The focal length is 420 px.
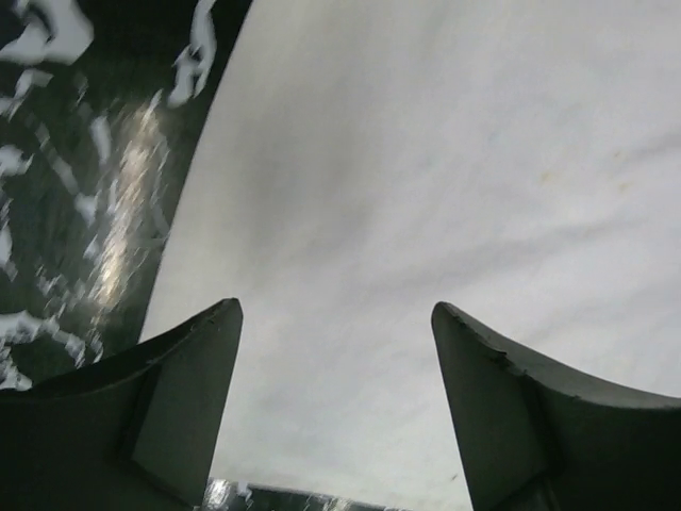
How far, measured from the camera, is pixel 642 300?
0.267m

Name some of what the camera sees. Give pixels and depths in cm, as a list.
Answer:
- cream t-shirt [447, 193]: 21.4 cm
- black marbled mat [96, 213]: 18.4 cm

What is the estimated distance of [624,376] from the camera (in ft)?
0.942

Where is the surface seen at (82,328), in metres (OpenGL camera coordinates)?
(-0.126, -0.033, -0.199)

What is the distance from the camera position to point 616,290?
10.21 inches

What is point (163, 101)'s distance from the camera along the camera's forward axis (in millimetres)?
174

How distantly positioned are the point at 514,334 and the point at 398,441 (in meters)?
0.099

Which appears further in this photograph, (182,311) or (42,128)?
(182,311)

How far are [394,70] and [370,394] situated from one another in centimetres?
17.7

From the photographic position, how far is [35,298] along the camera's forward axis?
0.624ft

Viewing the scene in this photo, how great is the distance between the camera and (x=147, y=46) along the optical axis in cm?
16.6

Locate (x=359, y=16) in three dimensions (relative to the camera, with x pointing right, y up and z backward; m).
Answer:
(0.007, 0.105, -0.178)

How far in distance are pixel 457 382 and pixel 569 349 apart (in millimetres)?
185

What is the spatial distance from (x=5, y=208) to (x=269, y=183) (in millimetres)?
112

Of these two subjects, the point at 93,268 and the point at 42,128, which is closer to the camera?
the point at 42,128

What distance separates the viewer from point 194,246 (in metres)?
0.197

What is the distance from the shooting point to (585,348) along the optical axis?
0.271 m
